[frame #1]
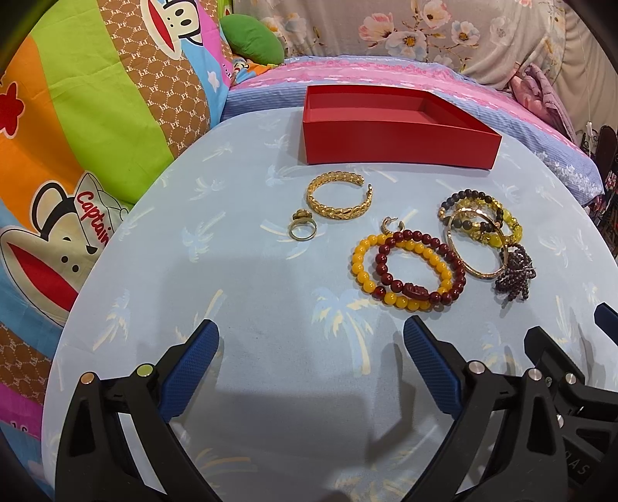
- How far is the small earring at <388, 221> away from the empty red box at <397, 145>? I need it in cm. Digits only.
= 10.0
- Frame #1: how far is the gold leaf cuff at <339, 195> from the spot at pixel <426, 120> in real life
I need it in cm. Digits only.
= 29.6
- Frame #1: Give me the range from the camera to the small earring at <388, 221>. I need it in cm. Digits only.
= 17.6
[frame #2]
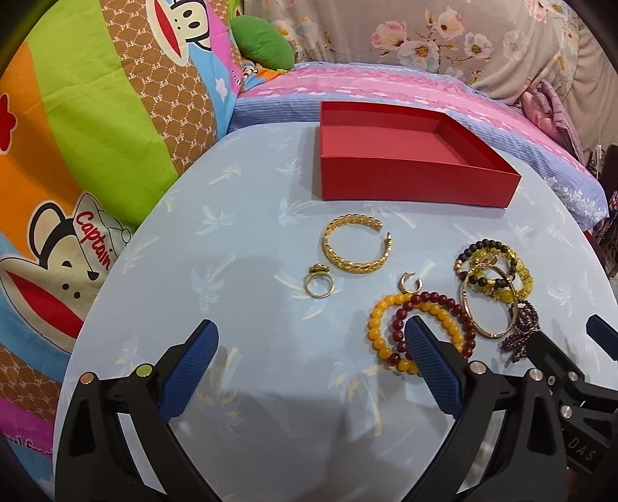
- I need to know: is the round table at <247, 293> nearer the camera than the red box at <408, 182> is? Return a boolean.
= True
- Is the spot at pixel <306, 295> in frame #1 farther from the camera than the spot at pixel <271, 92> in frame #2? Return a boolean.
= False
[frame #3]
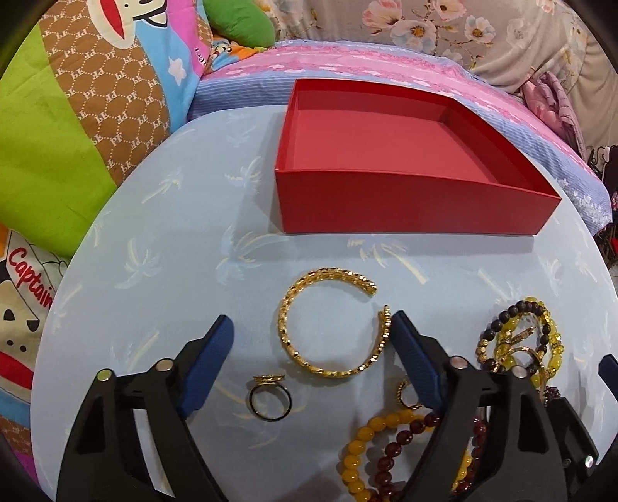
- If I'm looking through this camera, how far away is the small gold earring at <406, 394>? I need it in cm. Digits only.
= 9.3
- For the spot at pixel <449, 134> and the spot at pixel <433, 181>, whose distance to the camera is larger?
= spot at pixel <449, 134>
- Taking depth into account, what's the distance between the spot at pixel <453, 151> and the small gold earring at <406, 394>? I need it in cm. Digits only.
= 26.8
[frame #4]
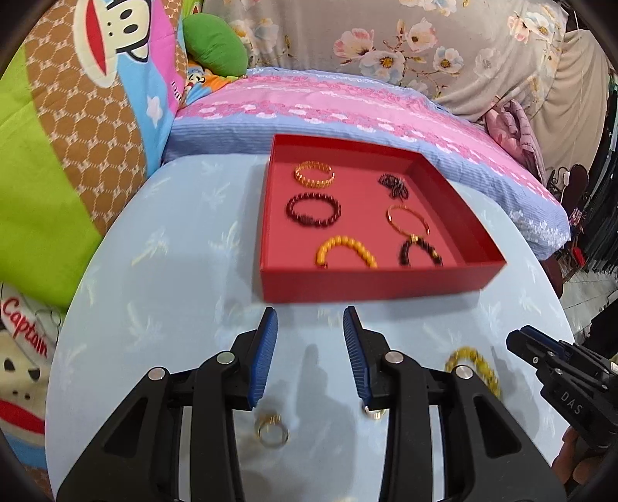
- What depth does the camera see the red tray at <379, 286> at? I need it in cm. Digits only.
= 17.8
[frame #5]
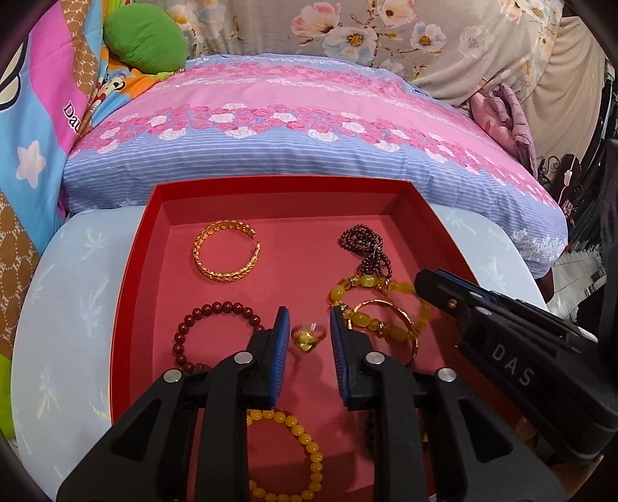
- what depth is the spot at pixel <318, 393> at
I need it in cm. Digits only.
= 13.2
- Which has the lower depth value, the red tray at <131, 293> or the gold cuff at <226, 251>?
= red tray
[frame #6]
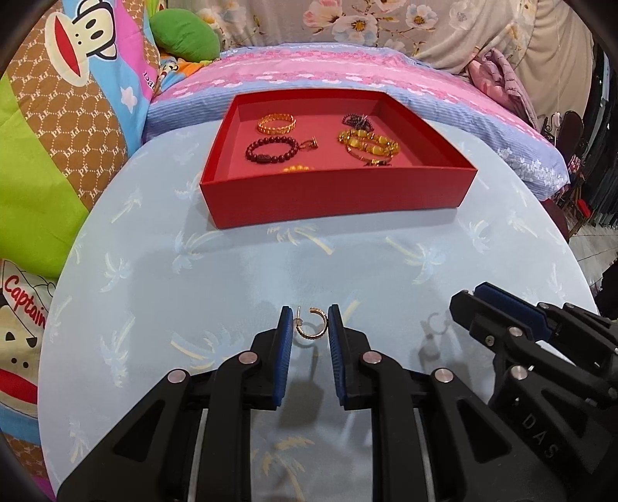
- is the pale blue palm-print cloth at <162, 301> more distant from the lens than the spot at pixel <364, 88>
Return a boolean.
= False
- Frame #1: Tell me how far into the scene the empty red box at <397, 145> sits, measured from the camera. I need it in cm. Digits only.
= 21.6
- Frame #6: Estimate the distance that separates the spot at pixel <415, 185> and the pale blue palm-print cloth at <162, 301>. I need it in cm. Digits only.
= 22.0
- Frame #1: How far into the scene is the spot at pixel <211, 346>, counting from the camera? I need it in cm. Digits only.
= 10.6
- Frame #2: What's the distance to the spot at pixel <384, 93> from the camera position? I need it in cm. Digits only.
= 47.8
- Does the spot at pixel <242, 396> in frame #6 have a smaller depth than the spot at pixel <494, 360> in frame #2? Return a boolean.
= True
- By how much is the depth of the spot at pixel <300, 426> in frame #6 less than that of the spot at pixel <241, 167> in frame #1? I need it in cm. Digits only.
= 14.8
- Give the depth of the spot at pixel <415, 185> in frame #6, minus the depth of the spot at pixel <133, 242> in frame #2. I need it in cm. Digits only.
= -3.1
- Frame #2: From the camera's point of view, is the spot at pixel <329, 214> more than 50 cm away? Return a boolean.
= False
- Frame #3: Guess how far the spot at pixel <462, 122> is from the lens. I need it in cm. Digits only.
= 24.8
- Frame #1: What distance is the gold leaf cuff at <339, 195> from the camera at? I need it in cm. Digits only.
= 20.2
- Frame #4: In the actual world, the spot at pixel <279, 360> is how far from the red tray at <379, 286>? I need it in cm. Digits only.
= 9.4
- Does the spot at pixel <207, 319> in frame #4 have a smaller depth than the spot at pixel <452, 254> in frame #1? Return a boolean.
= False
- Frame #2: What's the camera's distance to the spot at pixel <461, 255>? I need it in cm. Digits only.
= 17.3
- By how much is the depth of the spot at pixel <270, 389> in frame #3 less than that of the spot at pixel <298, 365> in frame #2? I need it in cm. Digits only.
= 3.5
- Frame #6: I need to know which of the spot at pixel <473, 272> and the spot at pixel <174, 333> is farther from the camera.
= spot at pixel <473, 272>
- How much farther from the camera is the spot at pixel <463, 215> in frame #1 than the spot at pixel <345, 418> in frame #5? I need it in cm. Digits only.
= 4.3
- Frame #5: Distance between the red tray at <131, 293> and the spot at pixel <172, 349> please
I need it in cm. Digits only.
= 4.6
